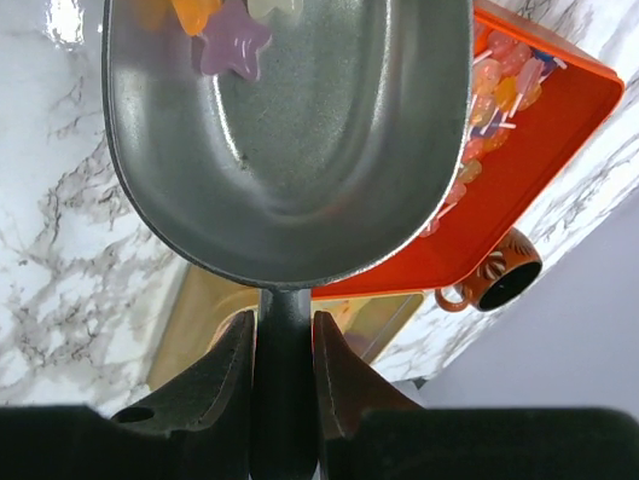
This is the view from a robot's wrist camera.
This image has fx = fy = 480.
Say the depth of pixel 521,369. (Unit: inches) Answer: 26.6 in, roughly.
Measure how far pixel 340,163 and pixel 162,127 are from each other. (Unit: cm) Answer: Close to 4.6 cm.
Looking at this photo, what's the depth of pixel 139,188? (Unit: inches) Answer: It's 4.6 in away.
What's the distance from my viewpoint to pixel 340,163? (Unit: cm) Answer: Pixel 340,163 sits about 12.7 cm away.
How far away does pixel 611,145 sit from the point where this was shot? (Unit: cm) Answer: 46.6 cm from the camera.
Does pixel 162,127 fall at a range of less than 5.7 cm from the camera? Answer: no
